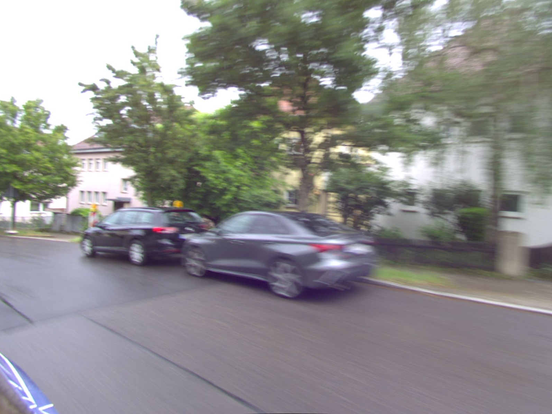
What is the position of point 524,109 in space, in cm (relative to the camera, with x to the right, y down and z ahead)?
(525, -199, 702)

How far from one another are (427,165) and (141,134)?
40.9ft

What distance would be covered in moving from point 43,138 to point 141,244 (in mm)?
19311

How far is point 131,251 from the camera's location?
9024mm

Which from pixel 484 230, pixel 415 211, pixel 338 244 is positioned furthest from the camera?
pixel 415 211

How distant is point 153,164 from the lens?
13855 mm

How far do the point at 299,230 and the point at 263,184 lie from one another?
1264 centimetres

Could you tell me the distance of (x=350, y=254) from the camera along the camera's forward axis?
5.43 meters

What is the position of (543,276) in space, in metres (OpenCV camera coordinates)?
(7.74, 1.95, 9.63)

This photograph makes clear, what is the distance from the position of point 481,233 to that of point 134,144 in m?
12.7

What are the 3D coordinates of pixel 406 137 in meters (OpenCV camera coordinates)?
(2.75, -1.42, 7.08)

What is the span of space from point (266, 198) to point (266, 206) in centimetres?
131

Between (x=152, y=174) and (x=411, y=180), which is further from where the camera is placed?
(x=411, y=180)

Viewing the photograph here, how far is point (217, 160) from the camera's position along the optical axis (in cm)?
1671

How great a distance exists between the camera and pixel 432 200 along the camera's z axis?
51.2 ft

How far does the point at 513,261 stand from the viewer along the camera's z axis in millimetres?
8587

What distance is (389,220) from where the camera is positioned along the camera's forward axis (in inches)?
674

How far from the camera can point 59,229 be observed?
26.5m

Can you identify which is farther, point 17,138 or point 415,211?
point 17,138

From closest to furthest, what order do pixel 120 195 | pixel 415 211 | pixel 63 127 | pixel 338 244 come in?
pixel 338 244 < pixel 415 211 < pixel 63 127 < pixel 120 195

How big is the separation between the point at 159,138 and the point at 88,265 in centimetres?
609

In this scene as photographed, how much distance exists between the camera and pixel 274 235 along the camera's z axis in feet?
19.3
